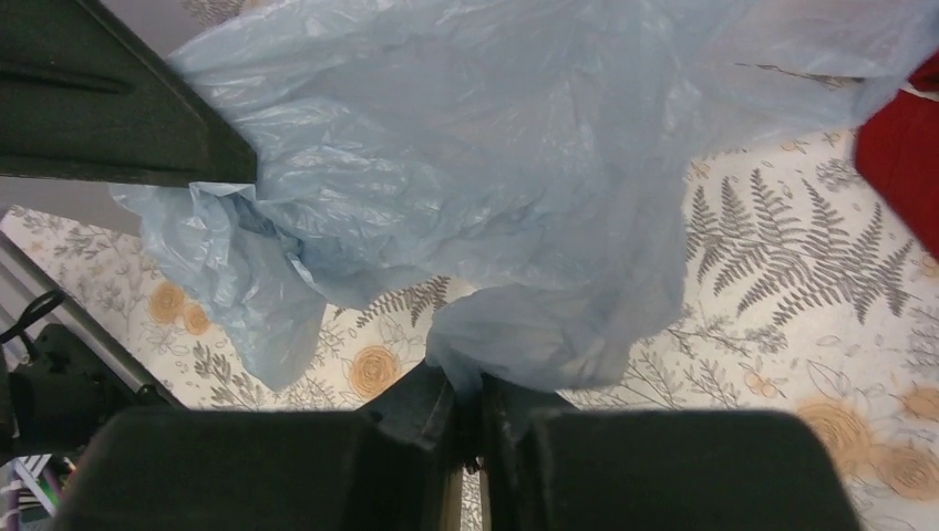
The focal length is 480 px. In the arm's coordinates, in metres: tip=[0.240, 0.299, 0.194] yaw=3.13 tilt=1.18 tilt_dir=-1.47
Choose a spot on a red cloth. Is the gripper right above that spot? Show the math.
Red cloth: pixel (906, 155)
Spot straight below the gripper: (549, 375)
Gap right in the picture ≈ 0.226 m
Gap up in the picture ≈ 0.125 m
Picture right, in the arm's axes = (cos(yaw), sin(yaw)) = (cos(3.13), sin(3.13)) = (-1.000, 0.012)
Picture up, in the arm's axes = (-sin(yaw), cos(yaw)) = (-0.012, -1.000)
Move = gap right × picture right + gap up × picture up = 0.226 × (-1.000, 0.012) + 0.125 × (-0.012, -1.000) = (-0.228, -0.122) m
New position = tip + move = (0.240, 0.299) + (-0.228, -0.122) = (0.012, 0.177) m
Distance to move = √((-0.228)² + (-0.122)²) = 0.259 m
Lined up (within 0.02 m)? 0.259 ≥ 0.02, so no
